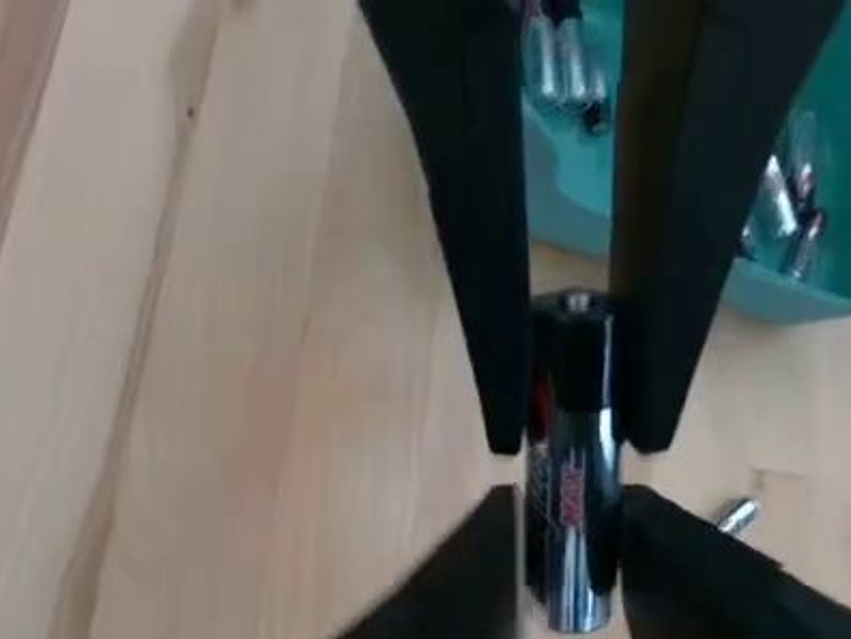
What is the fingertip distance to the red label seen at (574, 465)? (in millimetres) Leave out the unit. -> 20
